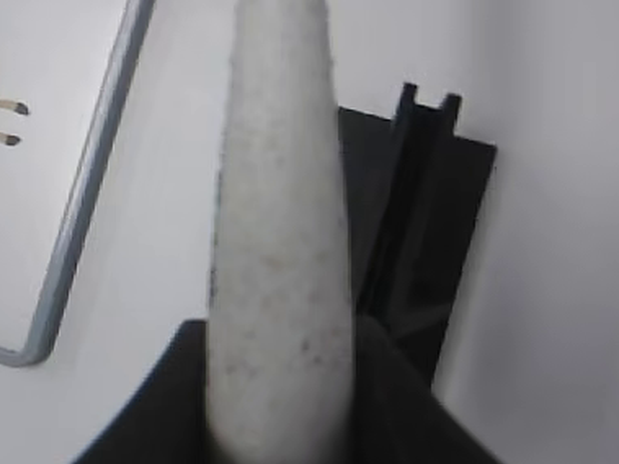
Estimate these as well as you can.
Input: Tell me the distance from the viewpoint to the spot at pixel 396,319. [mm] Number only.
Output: 257
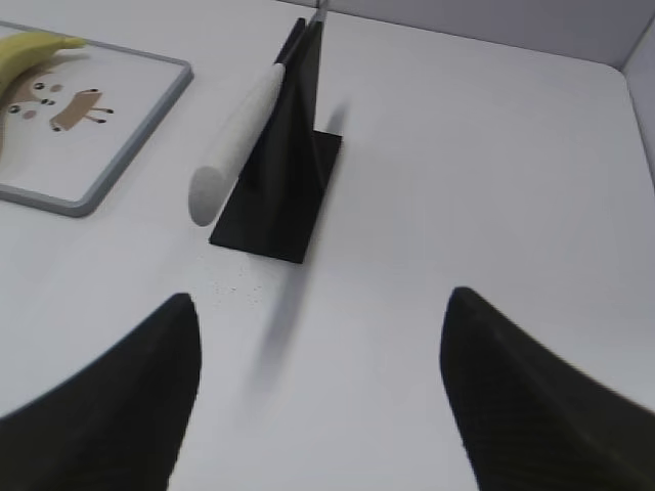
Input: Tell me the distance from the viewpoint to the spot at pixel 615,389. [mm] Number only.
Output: 363
